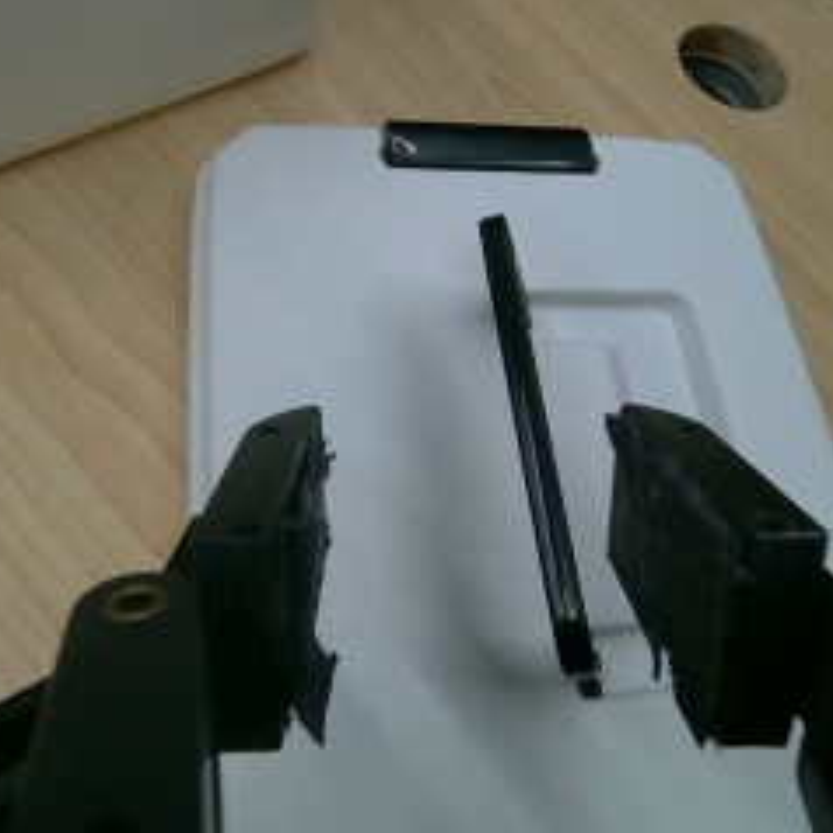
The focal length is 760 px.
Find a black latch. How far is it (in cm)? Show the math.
Pixel: (488, 148)
Edge pixels: (383, 143), (593, 152)
Apparent size = sqrt((593 - 383)**2 + (152 - 143)**2) = 210 px
True size ~ 6.9 cm
Distance from the camera = focal length * true size / apparent size = 760 * 6.9 / 210 = 25.0 cm
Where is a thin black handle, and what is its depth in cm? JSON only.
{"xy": [530, 414], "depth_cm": 19.1}
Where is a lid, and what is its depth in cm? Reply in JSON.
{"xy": [365, 309], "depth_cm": 20.9}
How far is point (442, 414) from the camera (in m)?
0.199
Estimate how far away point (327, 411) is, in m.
0.194
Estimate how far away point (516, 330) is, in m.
0.201
